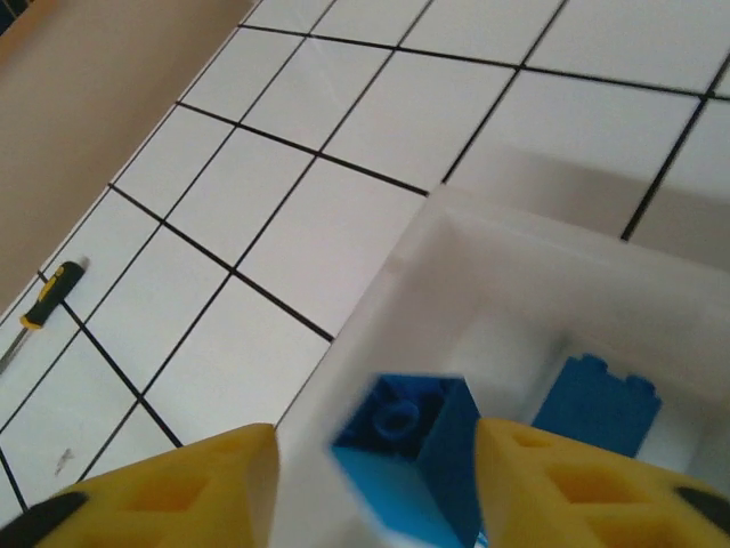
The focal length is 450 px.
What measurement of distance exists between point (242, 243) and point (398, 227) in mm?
114

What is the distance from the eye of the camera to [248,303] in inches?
11.21

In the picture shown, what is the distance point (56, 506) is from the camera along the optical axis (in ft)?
0.201

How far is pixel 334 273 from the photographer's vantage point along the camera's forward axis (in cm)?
26.7

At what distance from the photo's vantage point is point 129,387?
29.6 cm

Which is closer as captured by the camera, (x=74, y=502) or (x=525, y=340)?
(x=74, y=502)

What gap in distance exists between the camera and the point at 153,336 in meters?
0.307

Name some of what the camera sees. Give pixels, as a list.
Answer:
- blurred blue lego (411,458)

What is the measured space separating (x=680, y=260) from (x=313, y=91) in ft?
0.969

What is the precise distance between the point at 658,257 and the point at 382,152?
0.196 meters

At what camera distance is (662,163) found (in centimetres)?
21.4

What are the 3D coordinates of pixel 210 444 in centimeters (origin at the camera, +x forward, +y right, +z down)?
(7.9, -2.7, 2.9)

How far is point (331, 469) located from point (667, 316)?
4.84 inches

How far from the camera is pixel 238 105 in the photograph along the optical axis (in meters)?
0.383

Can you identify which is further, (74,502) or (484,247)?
(484,247)

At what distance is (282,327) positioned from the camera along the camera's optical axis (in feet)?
0.873

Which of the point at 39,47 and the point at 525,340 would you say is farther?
the point at 39,47

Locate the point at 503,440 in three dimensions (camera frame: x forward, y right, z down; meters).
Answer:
(0.078, 0.024, 0.028)
